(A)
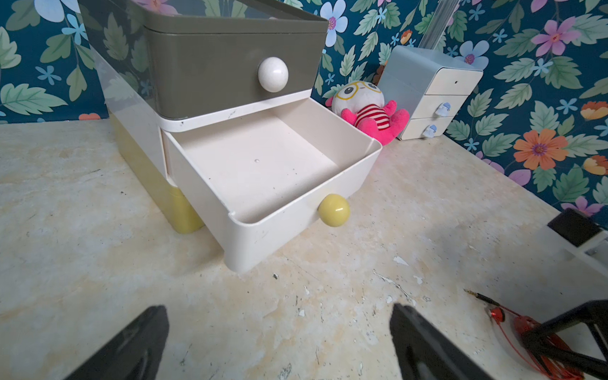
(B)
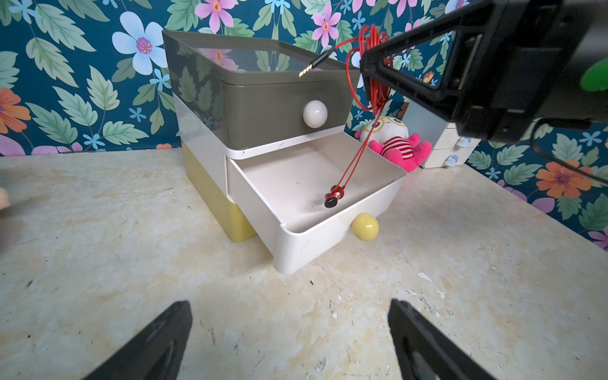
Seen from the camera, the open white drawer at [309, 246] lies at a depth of 20 centimetres.
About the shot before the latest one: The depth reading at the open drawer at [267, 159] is 29 centimetres.
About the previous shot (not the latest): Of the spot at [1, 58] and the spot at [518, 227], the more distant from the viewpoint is the spot at [518, 227].
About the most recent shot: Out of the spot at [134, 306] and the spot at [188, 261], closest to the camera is the spot at [134, 306].
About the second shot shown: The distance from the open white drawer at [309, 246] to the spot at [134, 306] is 20 centimetres.
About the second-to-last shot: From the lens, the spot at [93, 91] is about 39 centimetres away.
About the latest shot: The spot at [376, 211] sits 28 centimetres from the camera.
